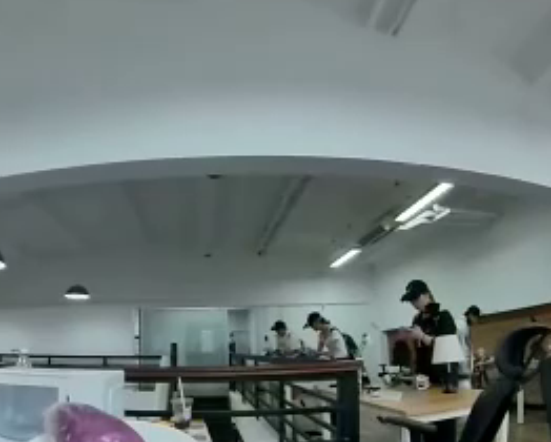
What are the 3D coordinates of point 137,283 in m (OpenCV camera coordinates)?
(-2.225, 0.973, 4.782)

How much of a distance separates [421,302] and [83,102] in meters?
2.80

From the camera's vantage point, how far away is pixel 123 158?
171.0 cm

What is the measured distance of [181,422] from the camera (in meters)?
1.04

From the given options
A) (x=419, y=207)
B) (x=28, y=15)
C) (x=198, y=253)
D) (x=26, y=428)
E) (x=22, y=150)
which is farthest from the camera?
(x=198, y=253)

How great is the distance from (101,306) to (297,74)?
14.440 ft

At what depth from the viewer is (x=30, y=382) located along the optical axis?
61.5 centimetres

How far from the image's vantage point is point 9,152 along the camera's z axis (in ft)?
5.18

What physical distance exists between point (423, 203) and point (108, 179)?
150.05 inches

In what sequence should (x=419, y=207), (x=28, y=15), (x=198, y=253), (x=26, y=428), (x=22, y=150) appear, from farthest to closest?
1. (x=198, y=253)
2. (x=419, y=207)
3. (x=28, y=15)
4. (x=22, y=150)
5. (x=26, y=428)

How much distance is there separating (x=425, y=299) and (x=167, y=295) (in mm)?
3816

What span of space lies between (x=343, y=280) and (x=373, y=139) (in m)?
3.96

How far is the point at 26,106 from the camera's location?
1.72 m

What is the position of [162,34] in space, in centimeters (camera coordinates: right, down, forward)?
(-69.0, -133.2, 206.0)

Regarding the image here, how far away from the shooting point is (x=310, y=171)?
208.9 cm

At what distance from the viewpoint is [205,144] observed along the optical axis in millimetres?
1848

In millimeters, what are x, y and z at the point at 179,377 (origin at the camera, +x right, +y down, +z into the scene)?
(-409, 709, 1275)

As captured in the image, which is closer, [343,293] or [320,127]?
[320,127]

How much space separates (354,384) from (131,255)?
4.42 metres

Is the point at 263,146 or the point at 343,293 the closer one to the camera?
the point at 263,146

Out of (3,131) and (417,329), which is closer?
(3,131)

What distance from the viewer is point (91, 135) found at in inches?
68.00

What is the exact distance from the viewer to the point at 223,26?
217.7 cm
